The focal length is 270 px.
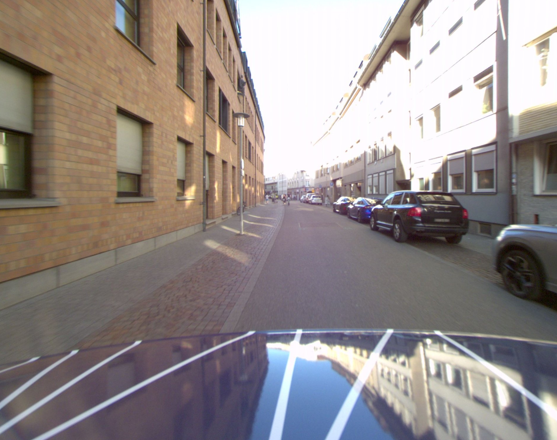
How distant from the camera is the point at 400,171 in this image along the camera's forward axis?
16.7 m

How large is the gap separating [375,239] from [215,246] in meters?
5.56

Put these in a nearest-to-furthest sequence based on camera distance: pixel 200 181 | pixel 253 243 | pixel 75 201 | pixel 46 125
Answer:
1. pixel 46 125
2. pixel 75 201
3. pixel 253 243
4. pixel 200 181

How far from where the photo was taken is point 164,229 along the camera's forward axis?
27.5 ft

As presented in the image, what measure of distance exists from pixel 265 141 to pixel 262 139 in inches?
214

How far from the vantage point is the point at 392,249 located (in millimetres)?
7872

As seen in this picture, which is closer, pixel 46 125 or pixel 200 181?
pixel 46 125

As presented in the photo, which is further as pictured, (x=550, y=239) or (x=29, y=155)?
(x=29, y=155)

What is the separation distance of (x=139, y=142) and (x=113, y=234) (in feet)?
8.85

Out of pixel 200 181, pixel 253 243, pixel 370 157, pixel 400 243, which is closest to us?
pixel 400 243

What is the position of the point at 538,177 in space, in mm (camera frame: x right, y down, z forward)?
(7155, -1165, 6747)

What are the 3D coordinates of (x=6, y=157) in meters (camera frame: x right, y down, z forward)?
(-4.25, -1.00, 4.51)

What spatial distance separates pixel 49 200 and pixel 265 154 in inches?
1878

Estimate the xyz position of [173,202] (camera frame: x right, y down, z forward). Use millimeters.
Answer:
(-3289, -590, 8812)

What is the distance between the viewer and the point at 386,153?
1852 cm

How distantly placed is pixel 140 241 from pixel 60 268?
2254 millimetres

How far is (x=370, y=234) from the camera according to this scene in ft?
35.0

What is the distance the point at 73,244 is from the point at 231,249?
4.08 metres

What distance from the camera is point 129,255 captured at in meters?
6.73

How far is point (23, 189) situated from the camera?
179 inches

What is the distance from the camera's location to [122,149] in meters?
6.72

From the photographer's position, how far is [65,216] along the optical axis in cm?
491
